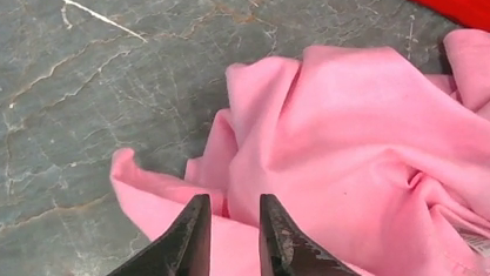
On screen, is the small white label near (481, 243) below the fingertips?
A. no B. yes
B. yes
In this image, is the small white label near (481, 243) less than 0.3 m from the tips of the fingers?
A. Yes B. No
A. Yes
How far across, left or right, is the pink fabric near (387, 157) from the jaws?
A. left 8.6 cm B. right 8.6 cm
B. right 8.6 cm
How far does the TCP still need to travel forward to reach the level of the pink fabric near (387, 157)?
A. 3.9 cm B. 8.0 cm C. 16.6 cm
B. 8.0 cm
